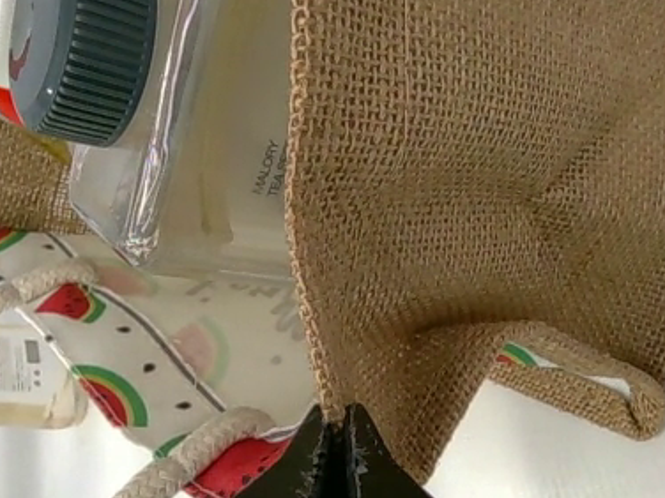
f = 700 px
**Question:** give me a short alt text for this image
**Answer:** A clear plastic container and watermelon-print fabric partly covered by brown burlap, with a black gripper at the bottom edge.

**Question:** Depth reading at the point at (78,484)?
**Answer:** Approx. 54.5 centimetres.

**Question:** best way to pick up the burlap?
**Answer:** Pinch it by a loose edge or fold.

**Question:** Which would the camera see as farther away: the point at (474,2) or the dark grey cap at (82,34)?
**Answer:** The dark grey cap at (82,34).

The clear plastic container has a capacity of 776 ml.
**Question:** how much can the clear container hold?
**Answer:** The clear container can hold 776 ml.

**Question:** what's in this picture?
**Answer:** Brown woven burlap lies over a clear plastic container with a ridged screw cap, next to watermelon-print fabric with thick rope, all on a white surface.

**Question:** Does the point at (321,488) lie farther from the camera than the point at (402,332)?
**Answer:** No.

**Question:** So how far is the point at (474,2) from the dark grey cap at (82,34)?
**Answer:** Approx. 9.3 centimetres.

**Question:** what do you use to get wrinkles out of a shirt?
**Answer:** An iron or a steamer.

